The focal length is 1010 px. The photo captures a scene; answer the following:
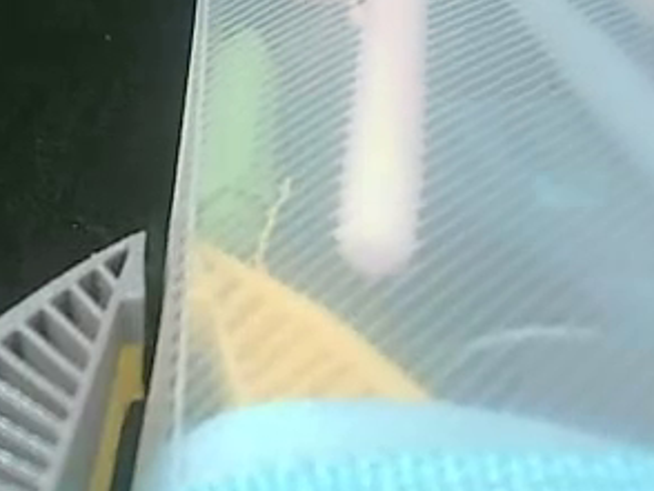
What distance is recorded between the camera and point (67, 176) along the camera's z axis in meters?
0.248

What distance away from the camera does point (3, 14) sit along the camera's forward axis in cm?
24.7

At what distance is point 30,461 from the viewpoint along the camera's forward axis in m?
0.102

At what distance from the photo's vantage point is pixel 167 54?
0.249 meters

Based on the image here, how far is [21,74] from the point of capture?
0.811 feet

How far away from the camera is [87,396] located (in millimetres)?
107

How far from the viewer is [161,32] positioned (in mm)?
249
